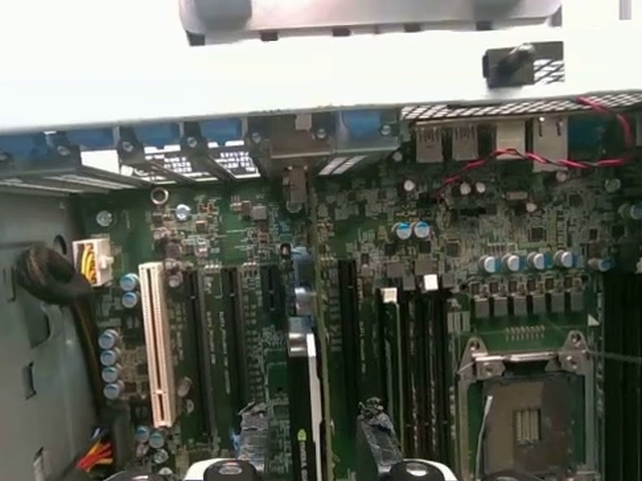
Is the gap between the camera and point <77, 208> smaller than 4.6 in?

No.

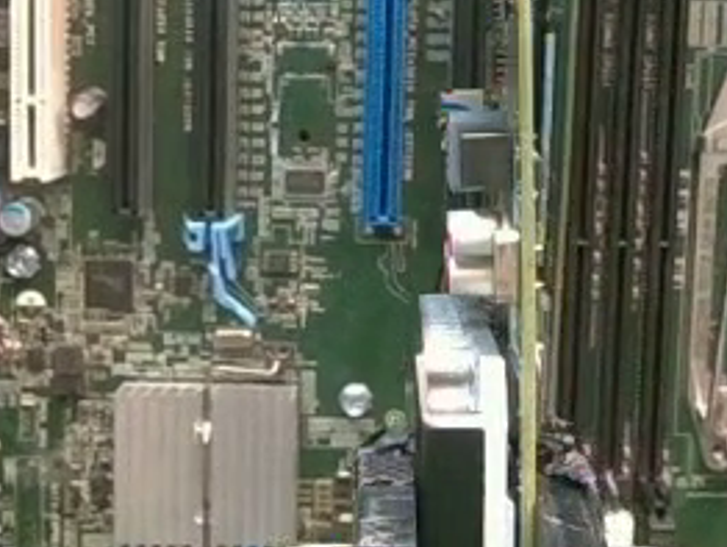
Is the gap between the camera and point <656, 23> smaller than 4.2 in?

No.

